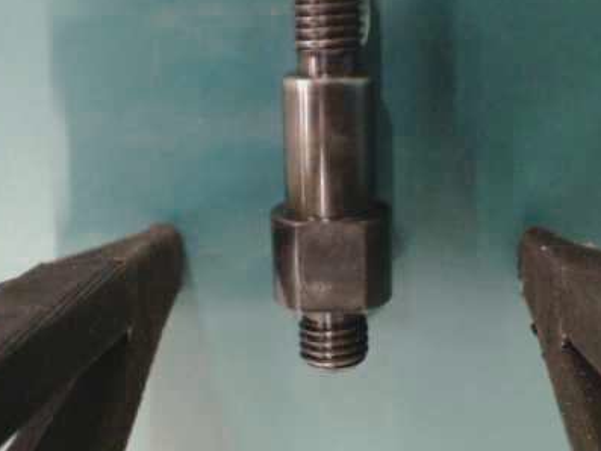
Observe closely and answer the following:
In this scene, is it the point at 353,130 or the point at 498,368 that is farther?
the point at 498,368

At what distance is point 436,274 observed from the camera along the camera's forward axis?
17.3cm

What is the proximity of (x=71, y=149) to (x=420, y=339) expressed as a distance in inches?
2.72

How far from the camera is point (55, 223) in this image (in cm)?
17.2

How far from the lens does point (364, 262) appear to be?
0.157 m

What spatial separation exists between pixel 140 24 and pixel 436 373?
8.0cm

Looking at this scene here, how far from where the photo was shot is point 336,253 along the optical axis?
0.157 metres

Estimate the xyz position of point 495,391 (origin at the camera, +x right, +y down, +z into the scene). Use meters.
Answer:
(0.036, 0.031, 0.180)

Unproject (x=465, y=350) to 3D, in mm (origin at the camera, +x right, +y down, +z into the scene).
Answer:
(30, 23, 177)

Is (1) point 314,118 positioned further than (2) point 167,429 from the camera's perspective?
No

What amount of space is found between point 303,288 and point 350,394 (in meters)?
0.031

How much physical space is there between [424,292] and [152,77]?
60 mm

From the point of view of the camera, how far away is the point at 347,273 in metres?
0.157

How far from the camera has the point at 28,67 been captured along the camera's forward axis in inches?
6.45

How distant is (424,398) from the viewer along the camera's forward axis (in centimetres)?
18.1

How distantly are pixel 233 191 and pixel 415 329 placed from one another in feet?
0.134

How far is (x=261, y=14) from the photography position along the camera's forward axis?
0.524 ft

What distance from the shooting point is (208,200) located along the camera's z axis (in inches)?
6.68

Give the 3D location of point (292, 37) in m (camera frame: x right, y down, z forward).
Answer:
(-0.001, -0.031, 0.160)

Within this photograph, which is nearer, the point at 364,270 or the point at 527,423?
the point at 364,270

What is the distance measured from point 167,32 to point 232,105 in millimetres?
16
